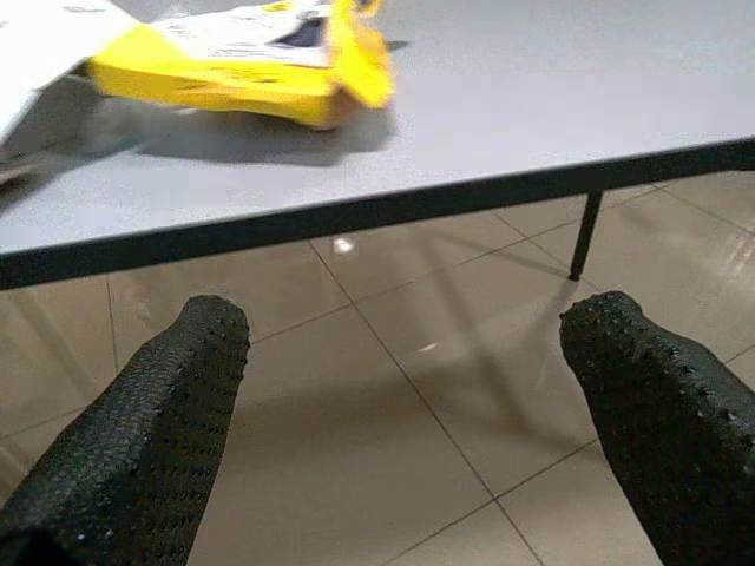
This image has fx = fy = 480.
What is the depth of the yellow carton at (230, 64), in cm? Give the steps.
Actual span ≈ 13.4 cm
Edge pixels: (89, 64), (388, 64)
Span in the image = 388 - 89 = 299 px
Distance from the camera = focal length × actual span / span in the image = 480 × 13.4 / 299 = 21.5 cm
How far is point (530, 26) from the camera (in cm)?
38.2
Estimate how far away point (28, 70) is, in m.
0.206
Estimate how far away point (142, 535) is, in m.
0.059
